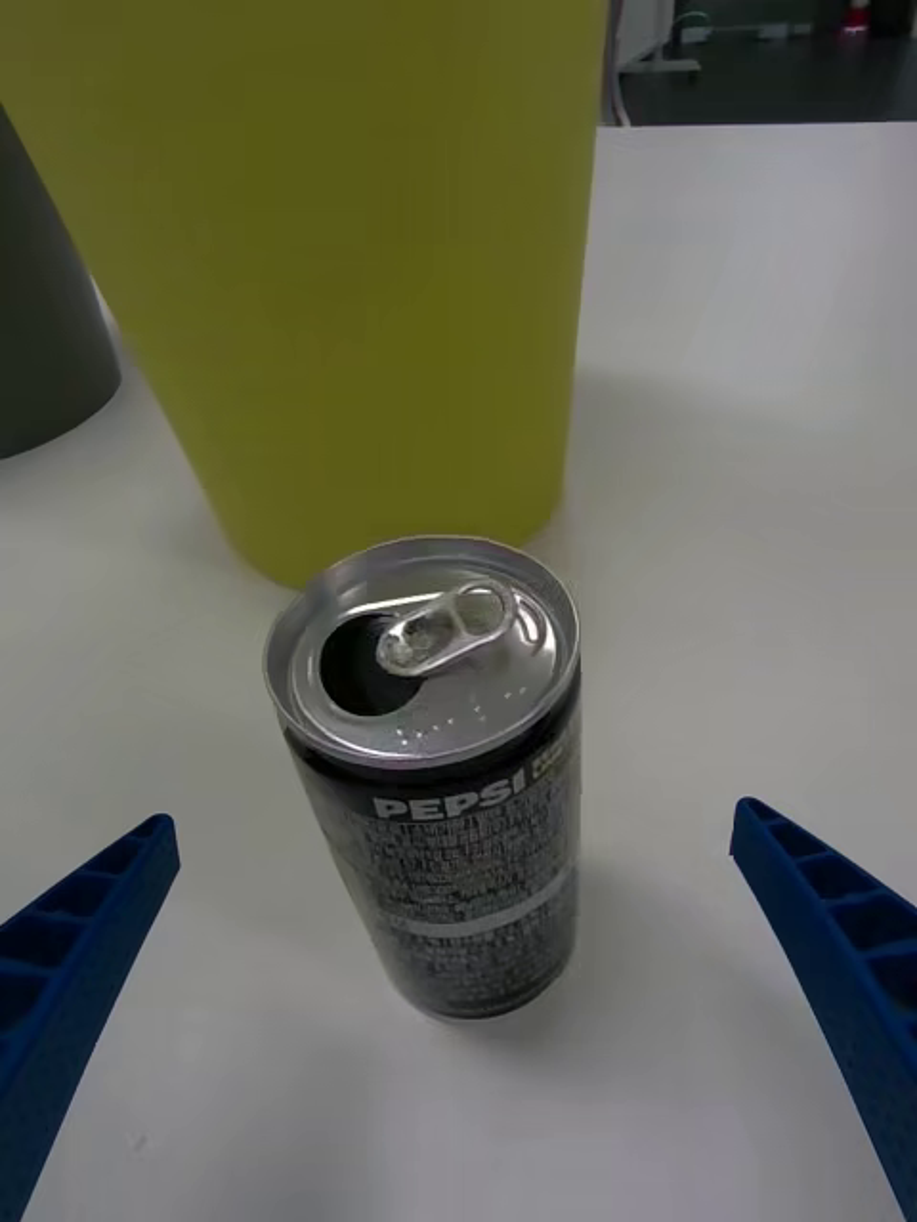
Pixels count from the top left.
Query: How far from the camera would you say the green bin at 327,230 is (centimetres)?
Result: 19.3 centimetres
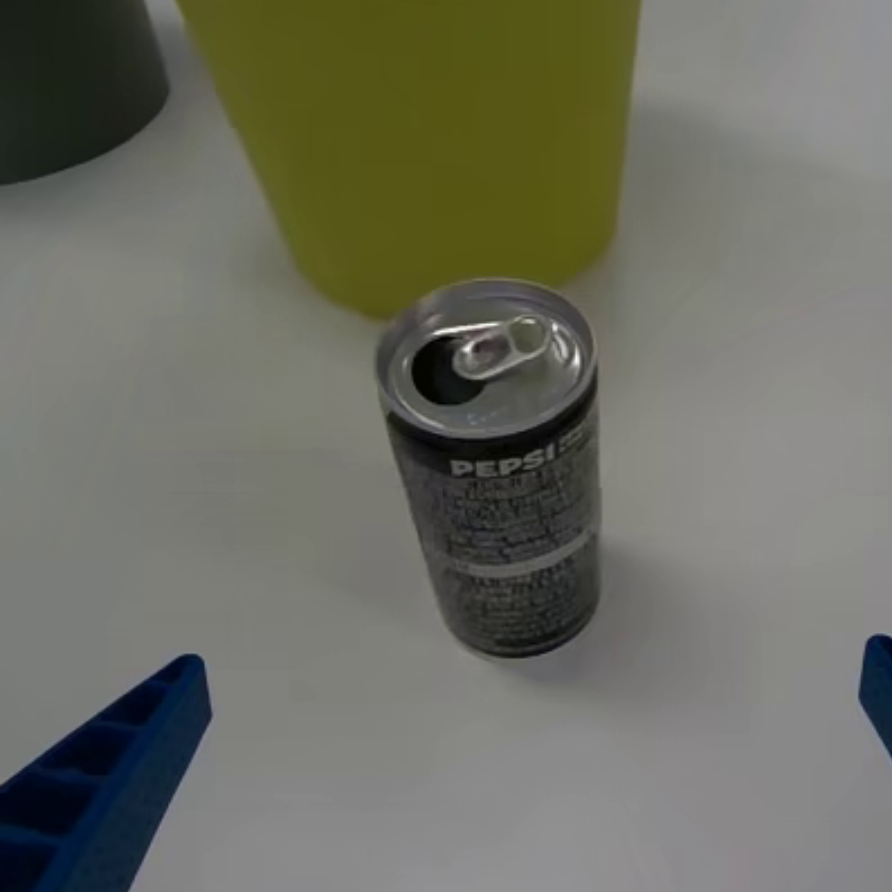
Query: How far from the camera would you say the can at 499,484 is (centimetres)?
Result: 20.2 centimetres
